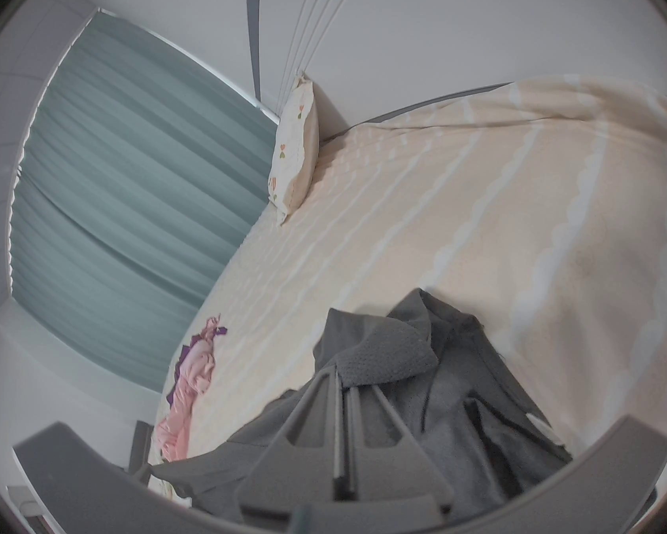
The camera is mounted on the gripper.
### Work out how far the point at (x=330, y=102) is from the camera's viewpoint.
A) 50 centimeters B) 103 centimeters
A

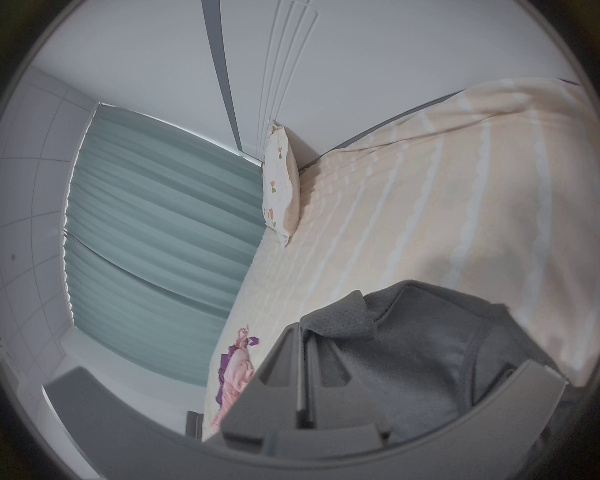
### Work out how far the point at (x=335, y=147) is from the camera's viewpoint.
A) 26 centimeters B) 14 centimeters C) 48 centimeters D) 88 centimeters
C

